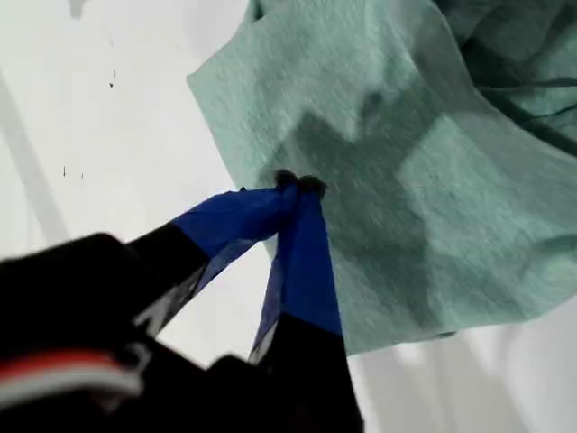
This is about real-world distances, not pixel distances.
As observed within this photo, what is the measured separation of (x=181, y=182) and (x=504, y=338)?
0.176m

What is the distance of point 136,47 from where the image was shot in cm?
24.6

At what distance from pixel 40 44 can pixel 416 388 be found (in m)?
0.306

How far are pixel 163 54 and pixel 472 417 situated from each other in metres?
0.228

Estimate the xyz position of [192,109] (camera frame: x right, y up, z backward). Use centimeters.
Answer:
(-4.9, 5.7, -23.5)

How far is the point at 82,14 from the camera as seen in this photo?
0.263 meters

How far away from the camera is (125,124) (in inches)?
10.47

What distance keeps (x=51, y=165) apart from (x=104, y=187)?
58 millimetres

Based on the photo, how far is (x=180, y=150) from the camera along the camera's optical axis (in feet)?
0.807

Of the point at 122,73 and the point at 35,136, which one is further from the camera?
the point at 35,136

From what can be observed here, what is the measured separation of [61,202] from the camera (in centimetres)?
32.2

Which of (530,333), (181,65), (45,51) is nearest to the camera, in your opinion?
(530,333)

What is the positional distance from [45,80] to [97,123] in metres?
0.058

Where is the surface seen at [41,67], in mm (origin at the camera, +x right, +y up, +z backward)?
(-163, 100, -298)

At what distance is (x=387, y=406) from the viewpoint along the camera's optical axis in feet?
0.682

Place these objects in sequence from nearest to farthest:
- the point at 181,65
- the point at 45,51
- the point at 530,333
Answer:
the point at 530,333, the point at 181,65, the point at 45,51

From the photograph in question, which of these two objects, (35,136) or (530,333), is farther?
(35,136)

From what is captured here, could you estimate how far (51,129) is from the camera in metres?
0.308

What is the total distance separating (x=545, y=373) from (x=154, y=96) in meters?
0.227

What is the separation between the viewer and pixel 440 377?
19.1 cm

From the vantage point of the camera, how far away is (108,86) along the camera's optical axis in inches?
10.50

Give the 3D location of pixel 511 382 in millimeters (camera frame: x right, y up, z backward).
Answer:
(89, -66, -176)

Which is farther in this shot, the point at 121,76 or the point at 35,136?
the point at 35,136
